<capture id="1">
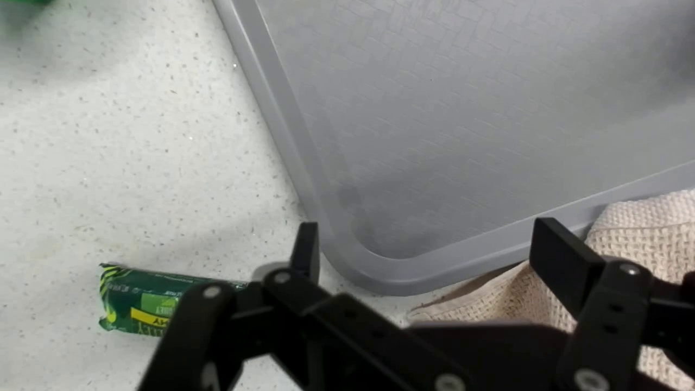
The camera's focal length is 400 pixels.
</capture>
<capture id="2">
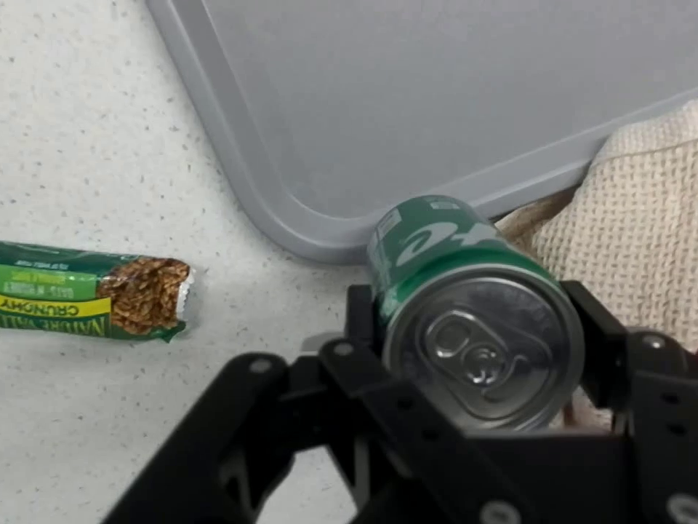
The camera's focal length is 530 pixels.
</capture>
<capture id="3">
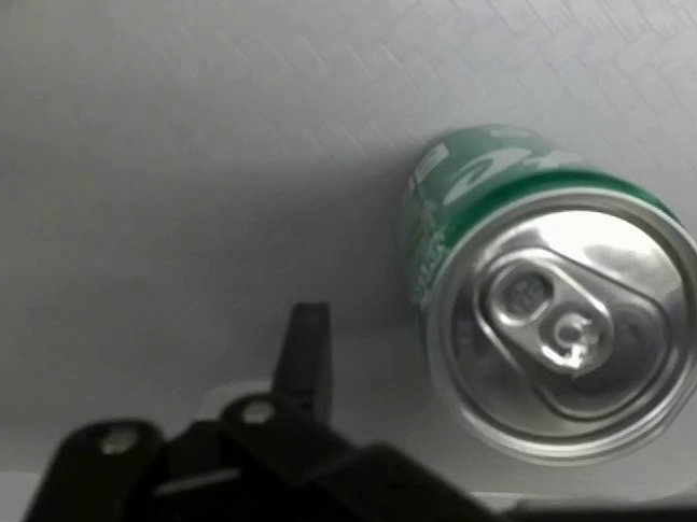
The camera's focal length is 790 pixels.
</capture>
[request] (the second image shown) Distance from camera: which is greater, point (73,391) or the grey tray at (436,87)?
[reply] Point (73,391), I'd say.
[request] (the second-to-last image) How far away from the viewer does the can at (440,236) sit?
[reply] The can at (440,236) sits about 16.2 cm away.
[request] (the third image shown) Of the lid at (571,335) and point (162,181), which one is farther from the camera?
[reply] Looks like point (162,181).
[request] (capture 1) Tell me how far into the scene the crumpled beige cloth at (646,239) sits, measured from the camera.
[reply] Roughly 22.4 cm.
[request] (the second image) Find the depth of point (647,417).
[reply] Its depth is about 8.7 cm.
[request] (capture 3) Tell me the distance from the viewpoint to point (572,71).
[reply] Maybe 22.9 cm.
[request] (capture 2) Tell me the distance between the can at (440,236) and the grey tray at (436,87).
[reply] Approximately 12.2 cm.
